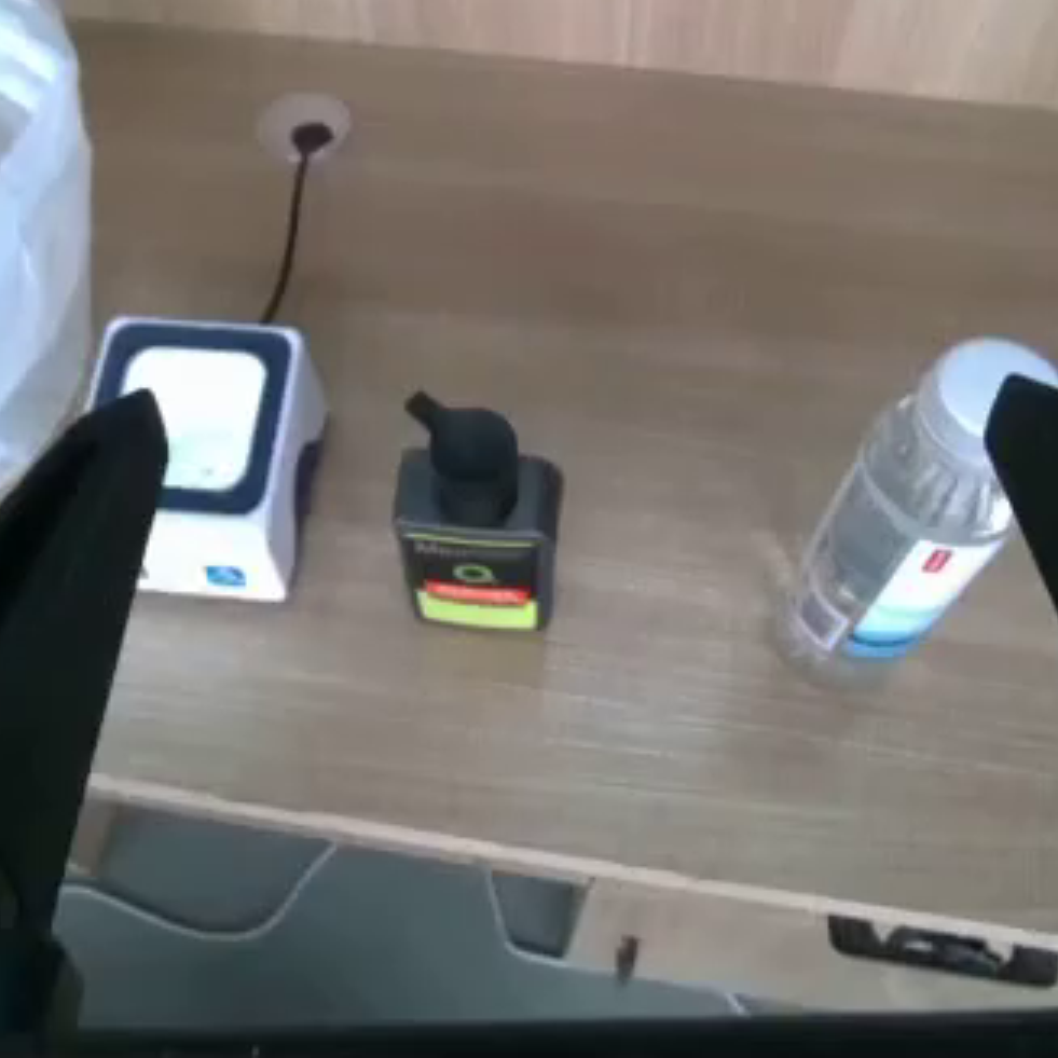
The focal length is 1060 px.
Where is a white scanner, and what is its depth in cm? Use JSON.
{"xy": [228, 376], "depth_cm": 46.9}
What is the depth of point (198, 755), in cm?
44.9
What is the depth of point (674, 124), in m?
0.610
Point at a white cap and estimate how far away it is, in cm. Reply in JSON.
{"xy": [956, 399], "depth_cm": 30.8}
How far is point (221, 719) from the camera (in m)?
0.456
